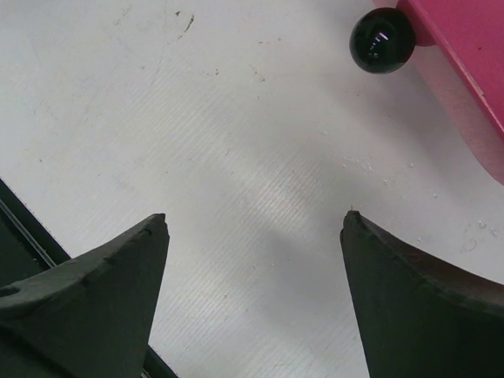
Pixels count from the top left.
**Question:** left or right: which way must the black knob shift to be centred horizontally in the frame? Answer in JSON.
**Answer:** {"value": "left"}

**Question:** Is the black knob less than 0.012 m wide? Answer in JSON.
**Answer:** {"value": false}

